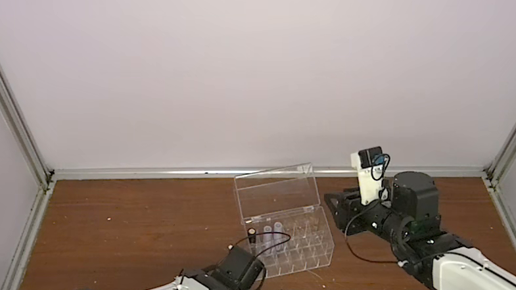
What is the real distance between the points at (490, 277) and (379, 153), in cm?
27.8
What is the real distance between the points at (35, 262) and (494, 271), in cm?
93.4
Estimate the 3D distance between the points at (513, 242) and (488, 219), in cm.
8.0
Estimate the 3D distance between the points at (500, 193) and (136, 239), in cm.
95.1
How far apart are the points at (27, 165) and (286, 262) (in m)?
0.707
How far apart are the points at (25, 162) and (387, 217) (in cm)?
91.3
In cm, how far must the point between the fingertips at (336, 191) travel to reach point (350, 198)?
10.6
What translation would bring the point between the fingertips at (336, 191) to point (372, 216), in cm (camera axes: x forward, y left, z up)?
-11.6, -3.5, -4.6
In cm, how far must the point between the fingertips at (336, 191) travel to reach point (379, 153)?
13.9
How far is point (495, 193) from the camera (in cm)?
124.4
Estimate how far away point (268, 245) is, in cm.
106.1
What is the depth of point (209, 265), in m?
0.783
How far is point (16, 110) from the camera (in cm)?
110.5
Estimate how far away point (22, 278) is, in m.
1.065
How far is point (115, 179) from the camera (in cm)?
124.5
